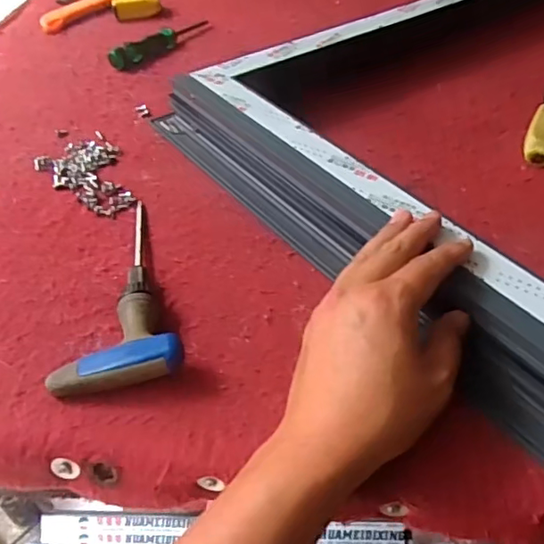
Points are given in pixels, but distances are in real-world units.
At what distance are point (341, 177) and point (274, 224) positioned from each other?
0.268 feet

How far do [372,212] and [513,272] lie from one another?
4.35 inches

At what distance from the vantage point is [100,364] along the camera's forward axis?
0.382 m

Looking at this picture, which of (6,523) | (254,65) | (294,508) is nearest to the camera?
(294,508)

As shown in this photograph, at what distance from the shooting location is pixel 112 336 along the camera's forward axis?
0.422m

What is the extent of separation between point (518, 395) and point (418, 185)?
0.262m

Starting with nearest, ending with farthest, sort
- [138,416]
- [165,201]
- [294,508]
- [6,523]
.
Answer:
[294,508] < [138,416] < [165,201] < [6,523]

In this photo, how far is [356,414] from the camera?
1.015 feet

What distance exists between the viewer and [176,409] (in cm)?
37.7

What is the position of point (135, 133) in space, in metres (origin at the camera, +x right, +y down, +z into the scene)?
(-0.152, -0.154, 0.631)

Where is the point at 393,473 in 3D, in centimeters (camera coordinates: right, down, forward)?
(7.5, 12.4, 35.1)

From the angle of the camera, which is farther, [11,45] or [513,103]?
[11,45]

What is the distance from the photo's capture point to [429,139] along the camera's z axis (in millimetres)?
633

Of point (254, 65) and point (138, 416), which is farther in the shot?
point (254, 65)

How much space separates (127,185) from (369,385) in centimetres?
34.6

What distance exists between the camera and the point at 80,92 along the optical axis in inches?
27.65

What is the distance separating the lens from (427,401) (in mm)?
321

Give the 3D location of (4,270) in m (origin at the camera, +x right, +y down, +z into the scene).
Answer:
(-0.224, -0.001, 0.476)

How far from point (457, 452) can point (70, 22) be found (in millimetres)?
807

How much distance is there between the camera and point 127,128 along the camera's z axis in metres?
0.640

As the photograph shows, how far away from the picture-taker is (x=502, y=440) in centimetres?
36.1

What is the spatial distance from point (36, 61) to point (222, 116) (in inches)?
14.44

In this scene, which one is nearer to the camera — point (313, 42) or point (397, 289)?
point (397, 289)
